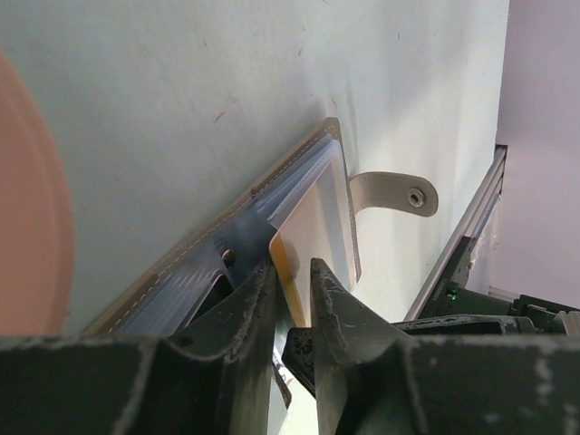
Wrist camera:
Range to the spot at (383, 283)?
27.3 cm

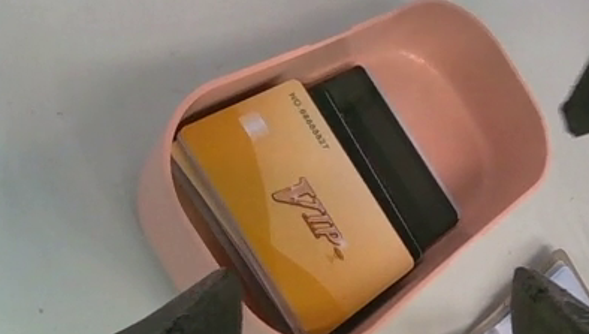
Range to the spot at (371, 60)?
31.5 cm

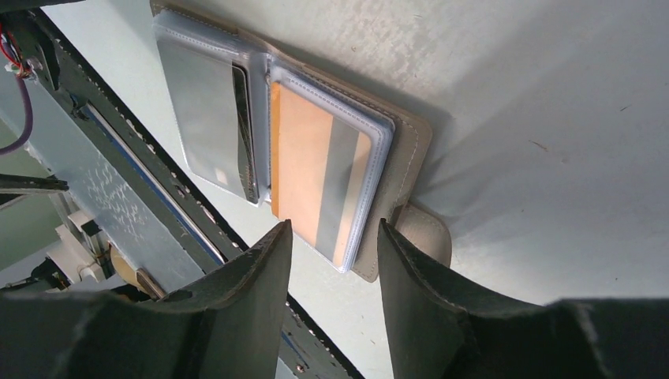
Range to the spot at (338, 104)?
12.7 cm

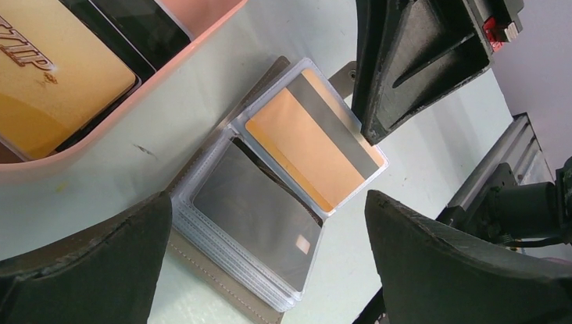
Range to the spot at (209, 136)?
20.3 cm

